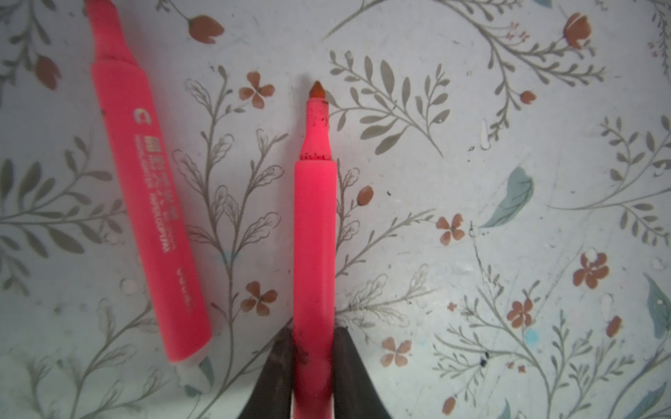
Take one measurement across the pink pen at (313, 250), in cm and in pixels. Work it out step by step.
Physical size ≈ 1.5 cm
Opposite edges: (293, 250), (335, 251)
Apparent size = √((335 − 293)² + (251 − 250)²) = 42 px
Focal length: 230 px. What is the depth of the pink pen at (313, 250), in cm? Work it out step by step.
Depth = focal length × physical size ÷ apparent size = 230 × 1.5 ÷ 42 = 8.2 cm
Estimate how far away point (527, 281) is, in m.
0.102
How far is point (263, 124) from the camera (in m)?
0.089
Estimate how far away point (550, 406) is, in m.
0.109
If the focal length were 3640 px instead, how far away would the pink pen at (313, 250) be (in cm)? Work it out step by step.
Depth = focal length × physical size ÷ apparent size = 3640 × 1.5 ÷ 42 = 130.0 cm
